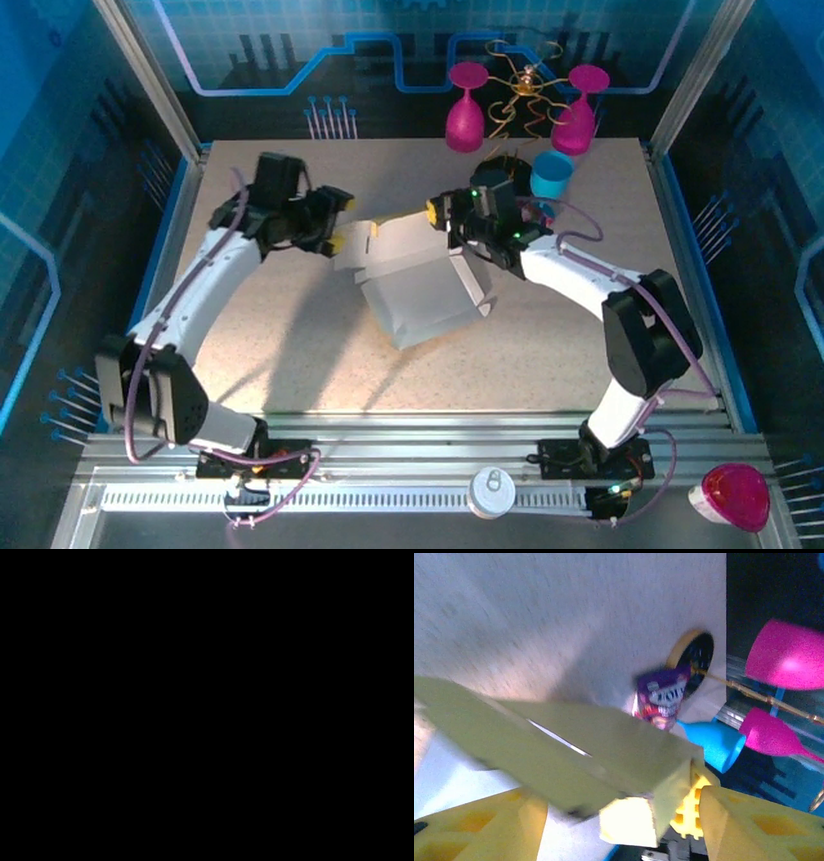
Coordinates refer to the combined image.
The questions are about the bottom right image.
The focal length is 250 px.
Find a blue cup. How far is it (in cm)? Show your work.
Location: (712, 742)
Edge pixels: (689, 723), (737, 757)
Apparent span = √((737 - 689)² + (757 - 723)²) = 59 px
Real span ≈ 11.7 cm
Distance = focal length × real span / apparent span = 250 × 11.7 / 59 = 49.6 cm
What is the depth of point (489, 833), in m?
0.060
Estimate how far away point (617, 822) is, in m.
0.126
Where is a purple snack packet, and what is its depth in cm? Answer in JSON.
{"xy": [660, 697], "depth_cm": 44.1}
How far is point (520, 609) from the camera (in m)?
0.243
